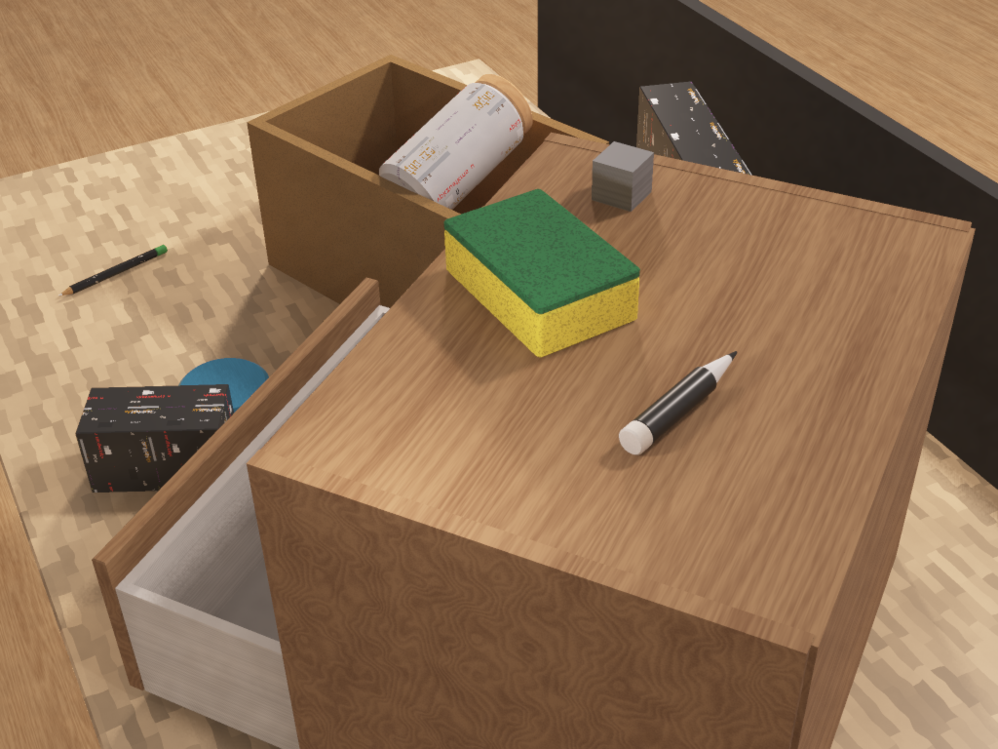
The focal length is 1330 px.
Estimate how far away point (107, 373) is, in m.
1.284
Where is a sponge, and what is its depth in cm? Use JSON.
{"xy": [541, 271], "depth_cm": 78.4}
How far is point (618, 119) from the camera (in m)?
1.717
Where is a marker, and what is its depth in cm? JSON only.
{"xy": [672, 406], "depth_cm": 72.1}
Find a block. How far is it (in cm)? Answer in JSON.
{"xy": [622, 176], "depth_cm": 89.3}
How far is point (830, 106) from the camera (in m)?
1.328
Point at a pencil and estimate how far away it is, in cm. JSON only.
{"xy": [115, 270], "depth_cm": 141.0}
